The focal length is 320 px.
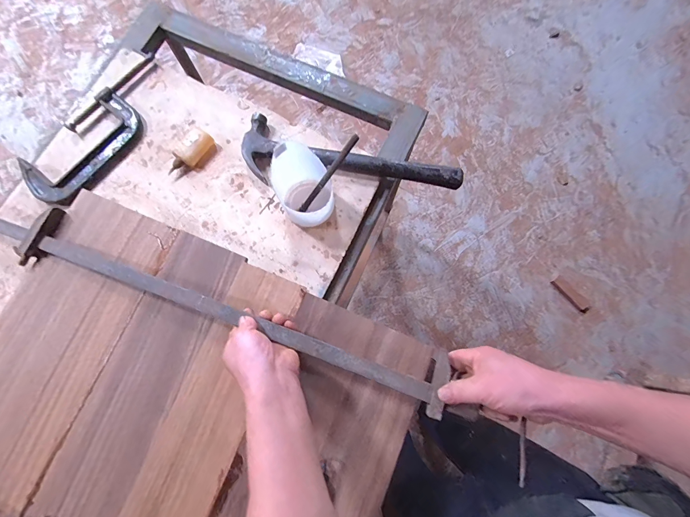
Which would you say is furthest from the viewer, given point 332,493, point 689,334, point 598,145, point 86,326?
point 598,145

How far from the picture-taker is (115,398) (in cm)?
45.7

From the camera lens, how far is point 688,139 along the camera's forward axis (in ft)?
4.435

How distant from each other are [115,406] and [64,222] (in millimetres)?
297

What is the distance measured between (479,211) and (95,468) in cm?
136.2

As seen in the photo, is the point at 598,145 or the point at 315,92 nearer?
the point at 315,92

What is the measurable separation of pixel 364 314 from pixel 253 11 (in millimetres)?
1559

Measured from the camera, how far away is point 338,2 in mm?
1567

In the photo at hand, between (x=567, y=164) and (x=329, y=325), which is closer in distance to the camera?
(x=329, y=325)

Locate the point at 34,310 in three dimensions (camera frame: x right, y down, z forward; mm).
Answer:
(-467, 78, 481)

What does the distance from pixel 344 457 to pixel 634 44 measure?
2.029 metres

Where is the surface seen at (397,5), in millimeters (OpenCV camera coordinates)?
(251, -1220, 1543)

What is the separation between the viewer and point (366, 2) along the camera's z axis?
156.0cm

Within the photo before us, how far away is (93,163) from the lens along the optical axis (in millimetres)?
600

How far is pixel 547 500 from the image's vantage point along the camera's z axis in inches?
14.12

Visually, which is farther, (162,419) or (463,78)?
(463,78)

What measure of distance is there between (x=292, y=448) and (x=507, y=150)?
1.486 metres

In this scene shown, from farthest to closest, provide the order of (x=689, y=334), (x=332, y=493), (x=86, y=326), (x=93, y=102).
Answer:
1. (x=689, y=334)
2. (x=93, y=102)
3. (x=86, y=326)
4. (x=332, y=493)

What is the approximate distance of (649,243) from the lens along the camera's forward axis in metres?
1.303

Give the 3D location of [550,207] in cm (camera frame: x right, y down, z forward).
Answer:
(86.0, -21.3, 134.0)

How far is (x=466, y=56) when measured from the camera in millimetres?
1488

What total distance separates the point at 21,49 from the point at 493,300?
2438mm

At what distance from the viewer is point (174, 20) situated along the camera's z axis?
0.696 m
